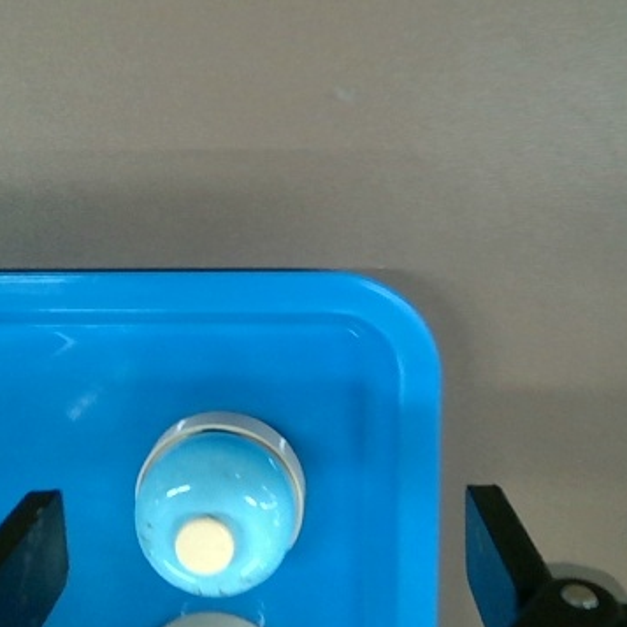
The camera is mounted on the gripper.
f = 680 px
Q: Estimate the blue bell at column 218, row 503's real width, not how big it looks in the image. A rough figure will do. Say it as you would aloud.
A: six centimetres
